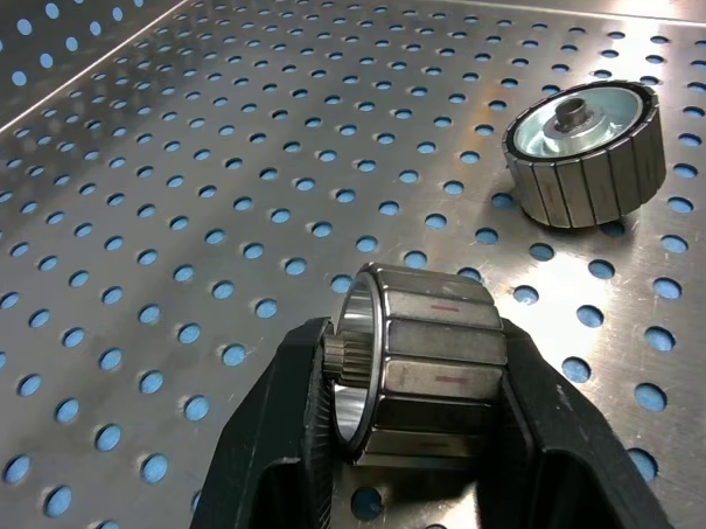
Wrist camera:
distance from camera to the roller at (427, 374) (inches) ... 2.9
